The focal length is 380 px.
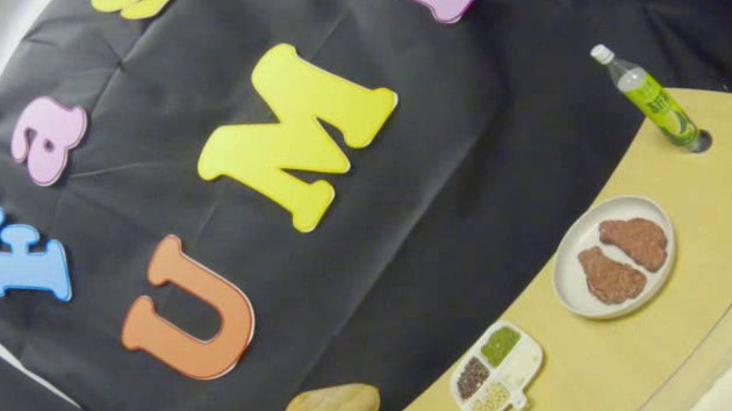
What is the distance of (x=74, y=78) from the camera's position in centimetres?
64.9

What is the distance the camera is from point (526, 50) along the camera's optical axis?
689 mm

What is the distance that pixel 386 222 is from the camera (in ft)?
2.409

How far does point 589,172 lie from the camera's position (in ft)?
2.395

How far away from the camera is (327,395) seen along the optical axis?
0.100 meters

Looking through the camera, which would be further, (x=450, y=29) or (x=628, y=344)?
(x=450, y=29)

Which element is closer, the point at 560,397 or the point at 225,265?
the point at 560,397

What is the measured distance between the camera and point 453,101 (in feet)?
2.344

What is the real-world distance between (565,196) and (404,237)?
38.0cm

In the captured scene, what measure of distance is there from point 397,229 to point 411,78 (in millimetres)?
352

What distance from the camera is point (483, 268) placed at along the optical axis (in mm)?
749

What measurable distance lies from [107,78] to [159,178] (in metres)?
0.329

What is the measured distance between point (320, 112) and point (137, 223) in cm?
45.4

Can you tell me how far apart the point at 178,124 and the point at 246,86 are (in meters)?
0.166

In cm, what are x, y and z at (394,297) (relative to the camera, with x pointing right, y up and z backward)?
(6.1, -21.1, -73.2)

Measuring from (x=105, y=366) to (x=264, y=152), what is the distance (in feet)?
2.179

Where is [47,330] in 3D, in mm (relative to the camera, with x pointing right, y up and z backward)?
(-783, -292, -609)

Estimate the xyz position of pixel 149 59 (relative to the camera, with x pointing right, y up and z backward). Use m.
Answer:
(-0.450, 0.412, -0.674)

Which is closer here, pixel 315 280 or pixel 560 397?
pixel 560 397

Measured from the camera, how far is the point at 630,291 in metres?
0.385

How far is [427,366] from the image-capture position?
740mm
